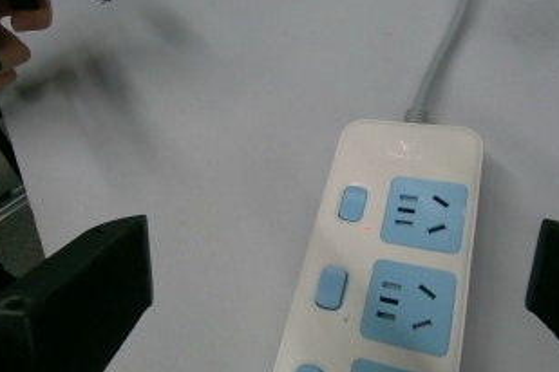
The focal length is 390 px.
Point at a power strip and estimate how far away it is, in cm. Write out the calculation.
Position in the image: (369, 356)
Edges: (305, 264), (466, 283)
Apparent size = √((466 - 305)² + (283 - 264)²) = 162 px
Actual size ≈ 6.9 cm
Depth = focal length × actual size / apparent size = 390 × 6.9 / 162 = 16.6 cm
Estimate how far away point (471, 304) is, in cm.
18.2
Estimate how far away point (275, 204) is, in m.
0.233
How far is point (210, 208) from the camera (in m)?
0.244
